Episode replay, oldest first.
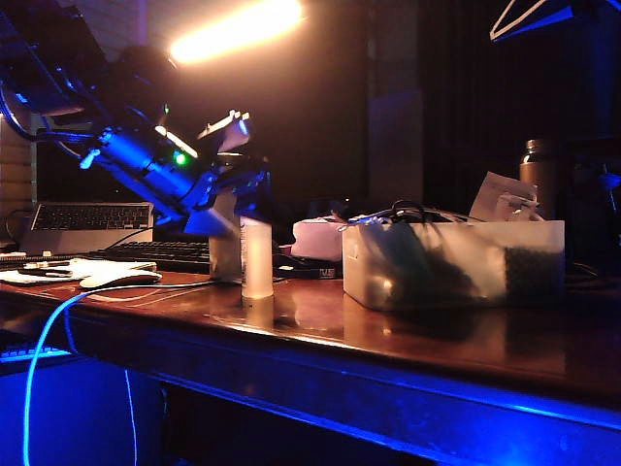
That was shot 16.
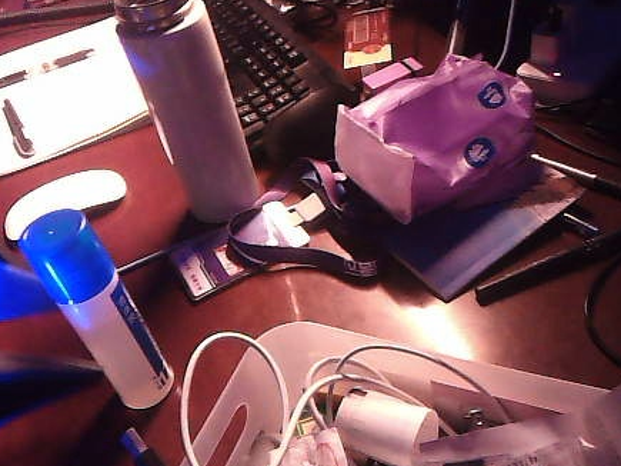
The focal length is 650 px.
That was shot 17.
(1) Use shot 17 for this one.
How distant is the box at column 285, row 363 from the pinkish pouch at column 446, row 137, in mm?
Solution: 226
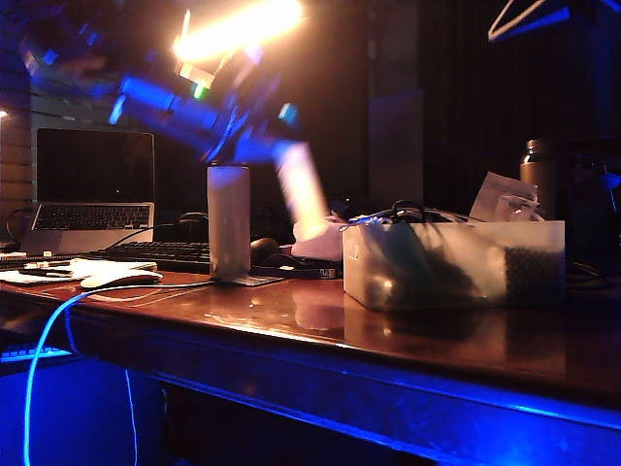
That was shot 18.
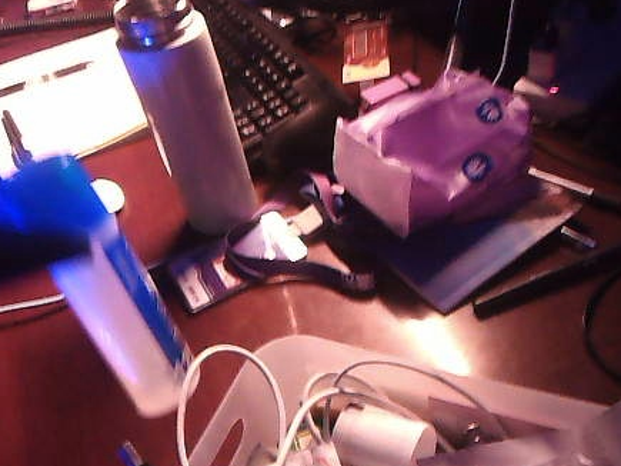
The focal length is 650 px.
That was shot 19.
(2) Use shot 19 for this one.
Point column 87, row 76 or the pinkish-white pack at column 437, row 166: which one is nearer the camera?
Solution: pinkish-white pack at column 437, row 166
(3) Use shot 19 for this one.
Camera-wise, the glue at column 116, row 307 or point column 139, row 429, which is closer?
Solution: glue at column 116, row 307
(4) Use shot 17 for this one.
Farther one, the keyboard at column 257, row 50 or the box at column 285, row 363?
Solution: keyboard
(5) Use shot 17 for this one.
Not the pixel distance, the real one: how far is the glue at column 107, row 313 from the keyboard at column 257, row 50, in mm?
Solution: 424
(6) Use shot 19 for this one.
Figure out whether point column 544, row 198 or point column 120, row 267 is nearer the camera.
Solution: point column 120, row 267
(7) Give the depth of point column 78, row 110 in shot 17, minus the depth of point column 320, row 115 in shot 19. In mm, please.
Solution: 150
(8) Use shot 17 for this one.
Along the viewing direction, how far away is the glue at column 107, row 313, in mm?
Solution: 382
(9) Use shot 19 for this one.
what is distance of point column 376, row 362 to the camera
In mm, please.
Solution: 338
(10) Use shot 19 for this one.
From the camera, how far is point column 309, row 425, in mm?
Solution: 343
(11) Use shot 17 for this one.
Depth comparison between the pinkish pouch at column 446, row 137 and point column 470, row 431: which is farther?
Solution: pinkish pouch at column 446, row 137
